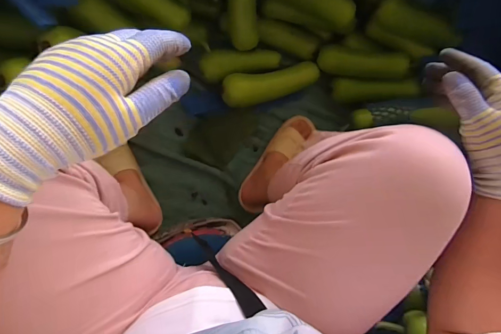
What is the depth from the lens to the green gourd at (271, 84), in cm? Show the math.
Edge pixels: (222, 92), (319, 76)
Actual size across the line of sight ≈ 22.4 cm
Size in pixels = √((319 − 222)² + (92 − 76)²) = 98 px
Focal length ≈ 310 px
Distance from the camera = focal length × actual size ÷ size in pixels = 310 × 22.4 ÷ 98 = 70.9 cm
